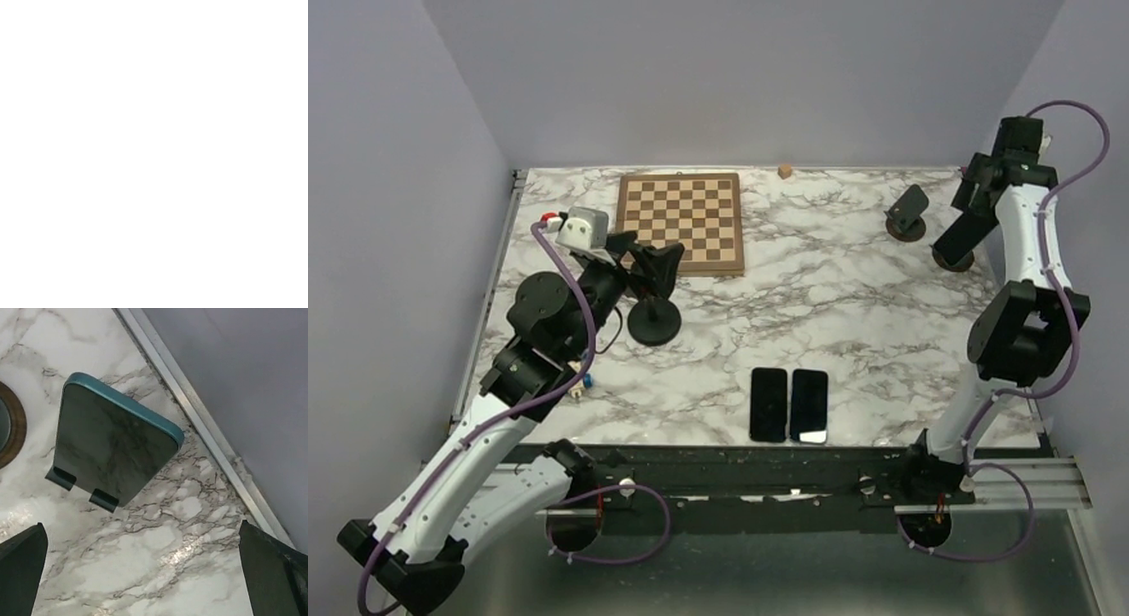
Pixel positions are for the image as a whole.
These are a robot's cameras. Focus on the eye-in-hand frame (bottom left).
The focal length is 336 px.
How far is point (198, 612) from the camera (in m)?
0.361
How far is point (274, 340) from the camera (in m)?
0.210
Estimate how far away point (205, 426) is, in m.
0.364
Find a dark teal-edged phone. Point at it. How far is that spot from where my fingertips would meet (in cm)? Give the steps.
Where the fingertips would meet: at (142, 531), depth ≈ 14.9 cm
Dark teal-edged phone: at (115, 443), depth ≈ 20.5 cm
Forward = object depth − fingertip depth = 20.5 − 14.9 = 5.6 cm
Right of the fingertips ≈ -1.8 cm
Down from the fingertips ≈ -4.6 cm
Distance = √(forward² + right² + down²) = √(5.6² + (-1.8)² + (-4.6)²) = 7.5 cm
